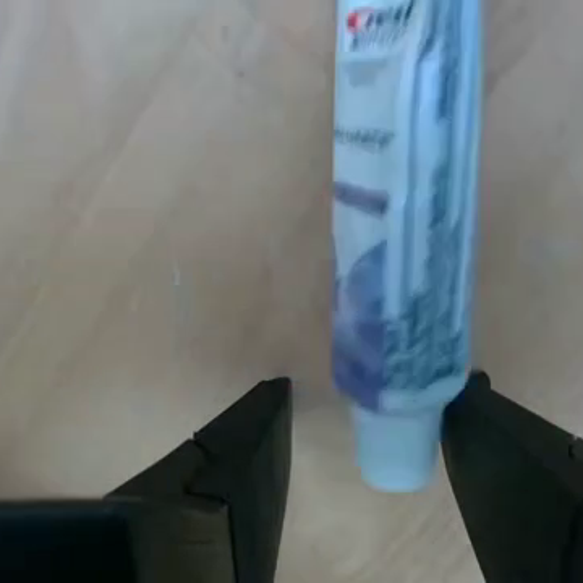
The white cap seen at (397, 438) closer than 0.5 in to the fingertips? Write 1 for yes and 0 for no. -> 0
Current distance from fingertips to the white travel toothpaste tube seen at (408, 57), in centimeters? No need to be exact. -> 7 cm.
